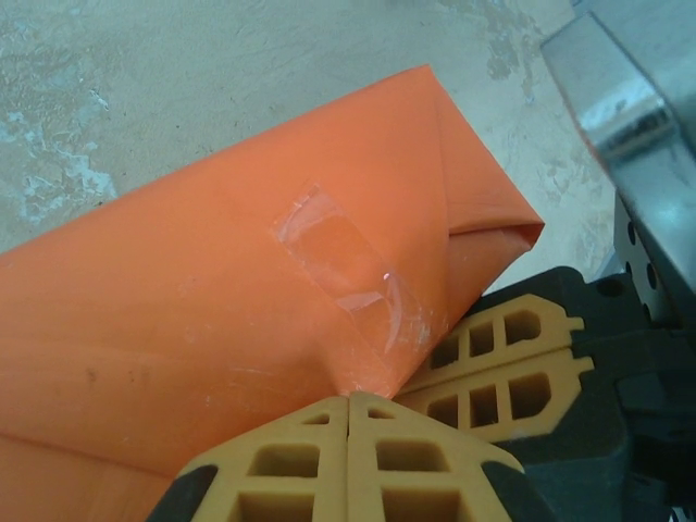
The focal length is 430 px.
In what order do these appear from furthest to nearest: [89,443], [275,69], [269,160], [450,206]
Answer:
[275,69], [450,206], [269,160], [89,443]

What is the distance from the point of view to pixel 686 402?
3.10 inches

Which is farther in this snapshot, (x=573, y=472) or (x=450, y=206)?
(x=450, y=206)

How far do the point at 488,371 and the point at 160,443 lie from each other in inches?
3.11

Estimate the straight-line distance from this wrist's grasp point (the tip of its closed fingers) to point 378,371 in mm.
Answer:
12

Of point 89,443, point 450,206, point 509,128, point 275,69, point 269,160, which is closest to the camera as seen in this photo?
point 89,443

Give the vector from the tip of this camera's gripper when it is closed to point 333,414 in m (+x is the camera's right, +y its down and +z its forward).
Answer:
(-0.003, -0.004, -0.013)

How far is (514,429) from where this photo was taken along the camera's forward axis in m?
0.10

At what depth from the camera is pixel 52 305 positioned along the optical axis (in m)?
0.07

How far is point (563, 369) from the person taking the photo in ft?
0.32

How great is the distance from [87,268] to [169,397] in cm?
2.6

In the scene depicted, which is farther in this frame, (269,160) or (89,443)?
(269,160)

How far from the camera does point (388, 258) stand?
10.4cm

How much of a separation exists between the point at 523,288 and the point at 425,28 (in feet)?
1.04

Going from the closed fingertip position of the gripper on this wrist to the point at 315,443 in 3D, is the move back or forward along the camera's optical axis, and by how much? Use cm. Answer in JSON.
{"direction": "back", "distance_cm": 2.3}

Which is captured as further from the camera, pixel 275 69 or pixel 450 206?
pixel 275 69

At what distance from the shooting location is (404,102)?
4.62 inches

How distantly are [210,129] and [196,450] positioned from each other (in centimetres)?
20.9

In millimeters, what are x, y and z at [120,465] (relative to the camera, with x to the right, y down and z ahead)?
(-36, 33, 67)

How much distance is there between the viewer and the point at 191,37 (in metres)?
0.25

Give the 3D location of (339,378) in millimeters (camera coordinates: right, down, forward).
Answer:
(-1, 27, 93)

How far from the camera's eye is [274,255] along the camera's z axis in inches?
3.39

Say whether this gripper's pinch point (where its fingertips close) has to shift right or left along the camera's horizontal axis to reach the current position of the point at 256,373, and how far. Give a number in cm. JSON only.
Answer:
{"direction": "left", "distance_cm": 1.8}

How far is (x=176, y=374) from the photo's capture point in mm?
74

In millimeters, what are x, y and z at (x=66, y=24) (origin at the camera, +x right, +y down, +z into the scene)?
(-140, -118, 213)

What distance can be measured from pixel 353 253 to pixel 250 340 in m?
0.03

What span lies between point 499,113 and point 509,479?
404 mm
